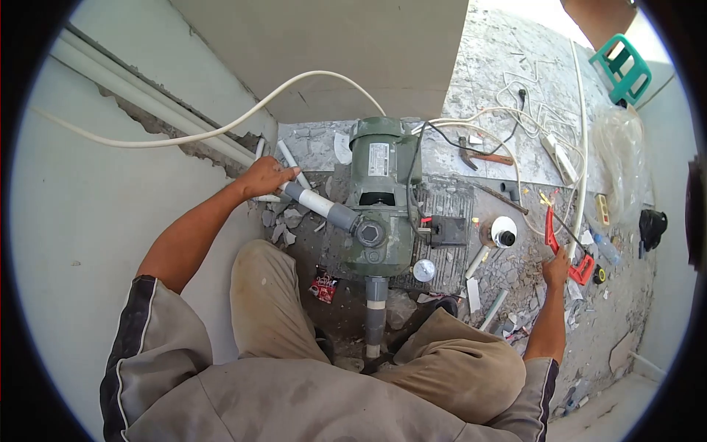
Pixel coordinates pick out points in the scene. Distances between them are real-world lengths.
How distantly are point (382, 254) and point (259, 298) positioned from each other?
1.004 ft

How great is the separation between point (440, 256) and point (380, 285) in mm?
204

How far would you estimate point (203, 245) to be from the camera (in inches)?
12.23

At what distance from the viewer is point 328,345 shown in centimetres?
65.9

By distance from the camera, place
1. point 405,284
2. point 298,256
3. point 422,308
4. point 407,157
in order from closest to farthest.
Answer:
point 407,157 < point 405,284 < point 422,308 < point 298,256

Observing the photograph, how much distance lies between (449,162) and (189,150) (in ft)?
2.511

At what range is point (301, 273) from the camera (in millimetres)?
732

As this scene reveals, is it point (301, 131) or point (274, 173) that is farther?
point (301, 131)

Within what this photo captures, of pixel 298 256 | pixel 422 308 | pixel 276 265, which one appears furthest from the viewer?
pixel 298 256

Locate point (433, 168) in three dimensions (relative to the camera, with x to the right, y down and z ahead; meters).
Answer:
(0.249, -0.147, 0.707)

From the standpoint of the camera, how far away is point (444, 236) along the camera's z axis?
1.397ft

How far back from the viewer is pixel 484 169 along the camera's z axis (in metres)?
0.673

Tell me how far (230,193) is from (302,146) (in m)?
0.485

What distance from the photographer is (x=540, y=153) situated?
2.097ft

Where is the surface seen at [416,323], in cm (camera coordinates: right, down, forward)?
(19.1, 36.0, 66.1)

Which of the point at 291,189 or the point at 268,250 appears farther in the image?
the point at 268,250

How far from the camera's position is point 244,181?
1.227 feet

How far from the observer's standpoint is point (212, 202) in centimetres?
33.1

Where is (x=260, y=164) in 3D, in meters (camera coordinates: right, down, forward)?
(-0.191, -0.096, 0.410)

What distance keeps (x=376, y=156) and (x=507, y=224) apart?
451 mm

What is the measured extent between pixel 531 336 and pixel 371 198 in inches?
19.24

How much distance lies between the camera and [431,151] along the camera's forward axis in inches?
28.14
